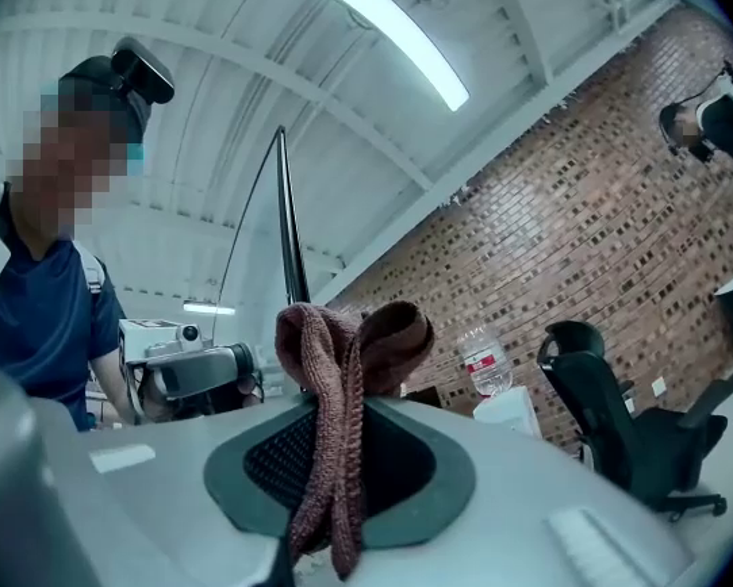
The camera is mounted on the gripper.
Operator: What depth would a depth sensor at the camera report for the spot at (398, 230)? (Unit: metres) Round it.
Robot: The distance between the lens and the spot at (398, 230) is 2.0 meters.
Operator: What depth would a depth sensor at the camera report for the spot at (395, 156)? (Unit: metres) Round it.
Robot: The distance between the lens and the spot at (395, 156) is 1.5 meters.
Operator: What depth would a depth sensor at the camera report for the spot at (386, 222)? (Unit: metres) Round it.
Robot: The distance between the lens and the spot at (386, 222) is 2.2 meters.
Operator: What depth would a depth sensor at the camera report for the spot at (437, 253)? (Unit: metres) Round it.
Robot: The distance between the lens and the spot at (437, 253) is 1.7 meters.
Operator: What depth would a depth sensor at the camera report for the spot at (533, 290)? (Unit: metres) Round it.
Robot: The distance between the lens and the spot at (533, 290) is 1.1 meters.
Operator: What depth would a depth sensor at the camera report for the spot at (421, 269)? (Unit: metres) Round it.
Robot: The distance between the lens and the spot at (421, 269) is 1.8 meters.
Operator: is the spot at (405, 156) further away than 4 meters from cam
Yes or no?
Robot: No.
